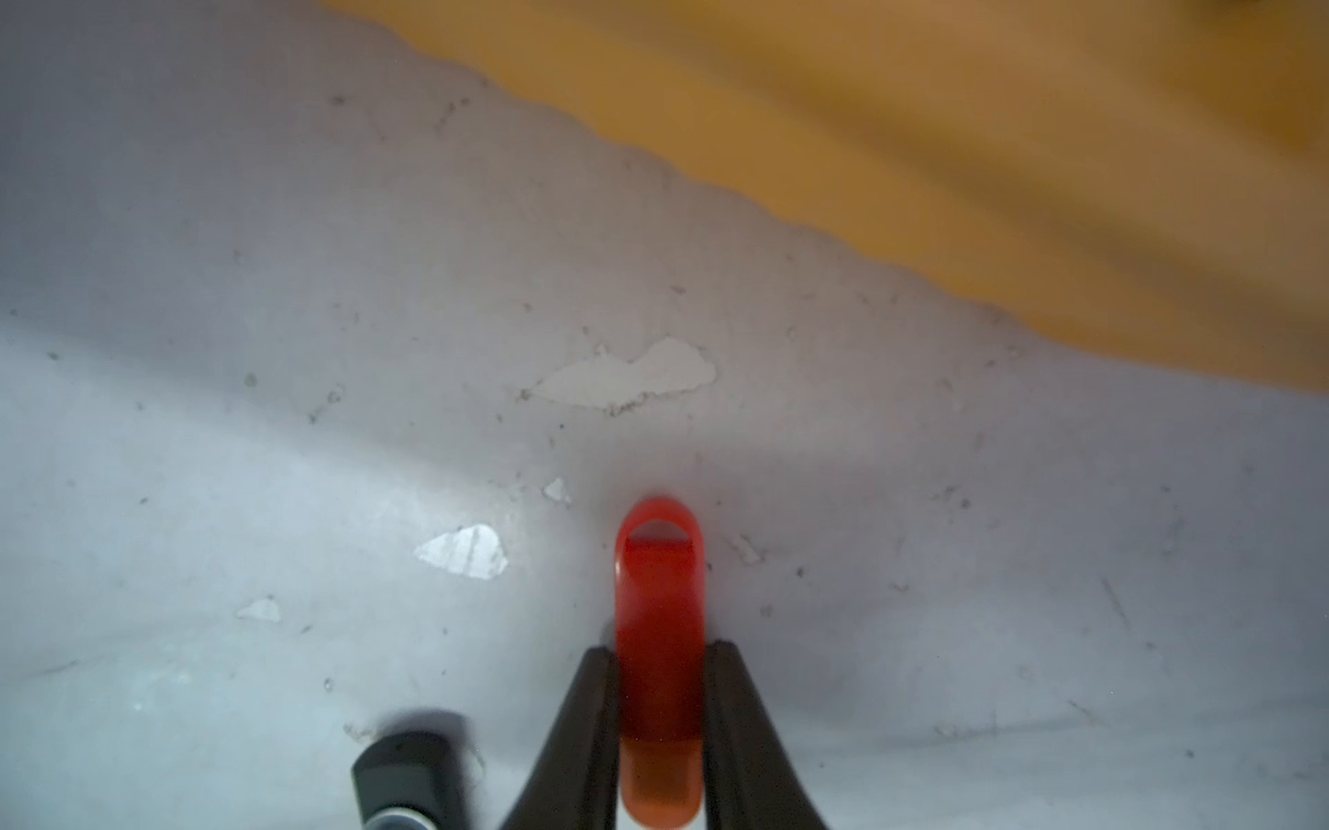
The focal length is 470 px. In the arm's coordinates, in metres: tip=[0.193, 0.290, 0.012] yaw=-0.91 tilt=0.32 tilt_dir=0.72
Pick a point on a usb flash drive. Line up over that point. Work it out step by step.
Usb flash drive: pixel (657, 633)
Going straight down, the gripper lands at: (660, 673)
Error right in the image: about 0.000 m
Error up in the image: about 0.014 m
Image right, in the arm's axes = (cos(yaw), sin(yaw)) = (cos(-0.91), sin(-0.91)) = (0.614, -0.790)
Image up, in the arm's axes = (-sin(yaw), cos(yaw)) = (0.790, 0.614)
Move = error right * image right + error up * image up = 0.000 * (0.614, -0.790) + 0.014 * (0.790, 0.614) = (0.011, 0.009) m
New position = tip + move = (0.193, 0.290) + (0.011, 0.009) = (0.204, 0.299) m
Length of the move = sqrt(0.011^2 + 0.009^2) = 0.014 m
Lined up already (within 0.02 m)? 0.014 < 0.02, so yes
